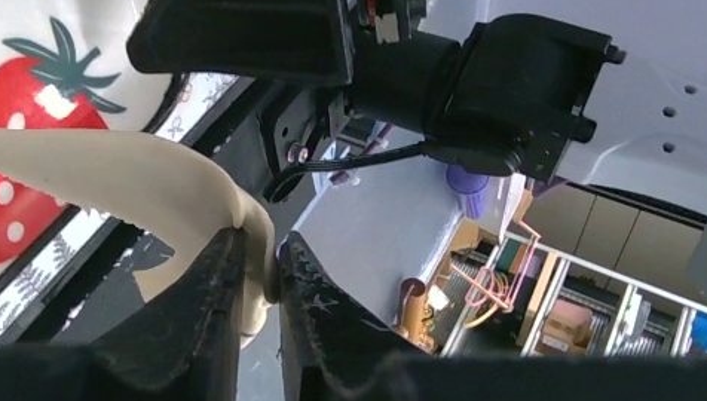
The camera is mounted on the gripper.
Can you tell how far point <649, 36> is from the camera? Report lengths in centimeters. 66.6 centimeters.
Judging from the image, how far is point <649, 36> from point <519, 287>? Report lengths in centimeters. 342.0 centimeters.
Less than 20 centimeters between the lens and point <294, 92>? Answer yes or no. No.
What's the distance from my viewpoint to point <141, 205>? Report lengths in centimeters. 13.4 centimeters.
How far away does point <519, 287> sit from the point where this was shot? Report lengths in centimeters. 395.4 centimeters.
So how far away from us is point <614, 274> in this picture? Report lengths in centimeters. 405.5 centimeters.
